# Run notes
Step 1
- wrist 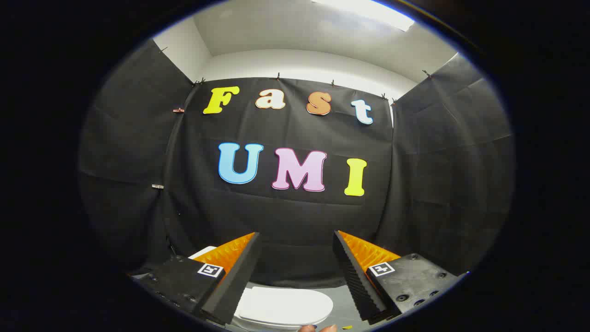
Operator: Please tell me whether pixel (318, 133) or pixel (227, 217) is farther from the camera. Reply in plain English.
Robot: Pixel (318, 133) is the more distant one.
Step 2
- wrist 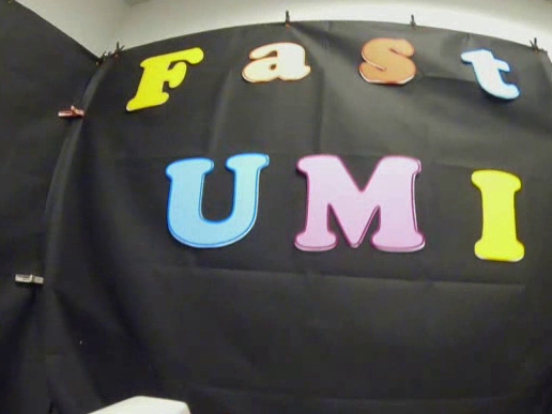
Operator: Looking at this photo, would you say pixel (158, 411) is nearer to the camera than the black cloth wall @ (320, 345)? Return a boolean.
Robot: true
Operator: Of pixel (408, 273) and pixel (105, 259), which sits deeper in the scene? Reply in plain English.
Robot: My answer is pixel (105, 259).
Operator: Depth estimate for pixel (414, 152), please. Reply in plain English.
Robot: Estimated at 960 millimeters.
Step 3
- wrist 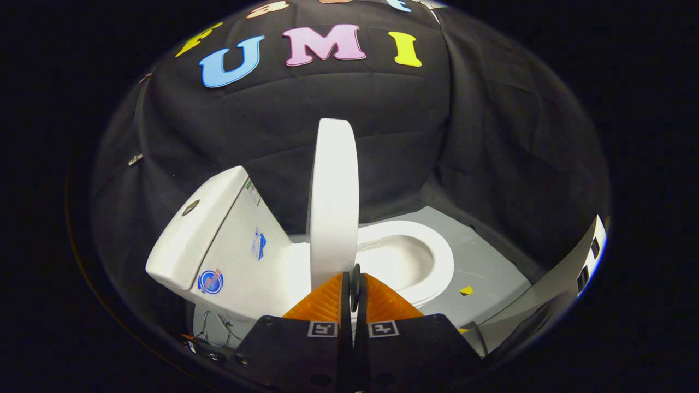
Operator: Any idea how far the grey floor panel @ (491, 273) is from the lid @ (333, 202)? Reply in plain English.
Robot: Roughly 1007 millimeters.
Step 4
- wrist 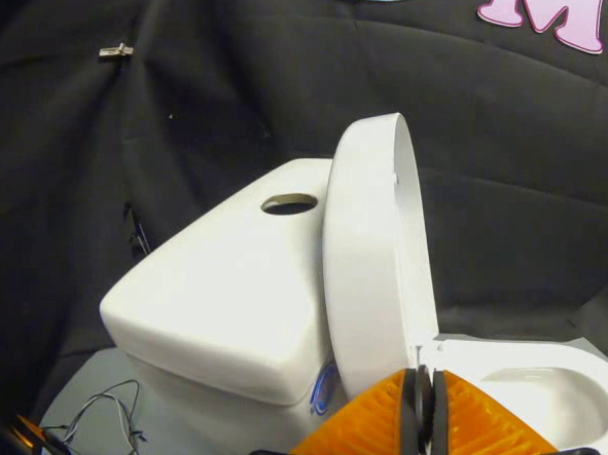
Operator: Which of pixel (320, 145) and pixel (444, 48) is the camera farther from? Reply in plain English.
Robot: Pixel (320, 145) is farther.
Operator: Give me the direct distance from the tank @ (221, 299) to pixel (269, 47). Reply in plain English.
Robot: The distance is about 724 millimeters.
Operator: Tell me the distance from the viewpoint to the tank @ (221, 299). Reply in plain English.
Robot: Looks like 166 millimeters.
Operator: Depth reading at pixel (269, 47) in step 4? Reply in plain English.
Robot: Its depth is about 679 millimeters.
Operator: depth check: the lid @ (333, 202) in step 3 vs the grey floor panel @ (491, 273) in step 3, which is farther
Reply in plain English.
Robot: The farther one is the grey floor panel.
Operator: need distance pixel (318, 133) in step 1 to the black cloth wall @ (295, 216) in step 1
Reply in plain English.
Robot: Roughly 676 millimeters.
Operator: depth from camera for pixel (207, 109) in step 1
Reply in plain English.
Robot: I'd say 940 millimeters.
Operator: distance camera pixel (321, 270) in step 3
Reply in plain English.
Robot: Close to 137 millimeters.
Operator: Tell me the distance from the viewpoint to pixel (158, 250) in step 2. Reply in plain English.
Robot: It's about 983 millimeters away.
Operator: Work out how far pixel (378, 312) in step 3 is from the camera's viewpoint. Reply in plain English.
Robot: Estimated at 85 millimeters.
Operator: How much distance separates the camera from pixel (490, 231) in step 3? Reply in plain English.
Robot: Pixel (490, 231) in step 3 sits about 878 millimeters away.
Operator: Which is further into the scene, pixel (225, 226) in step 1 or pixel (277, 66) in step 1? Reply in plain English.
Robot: Farther: pixel (277, 66) in step 1
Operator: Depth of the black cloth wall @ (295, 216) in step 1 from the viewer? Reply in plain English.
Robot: Looks like 943 millimeters.
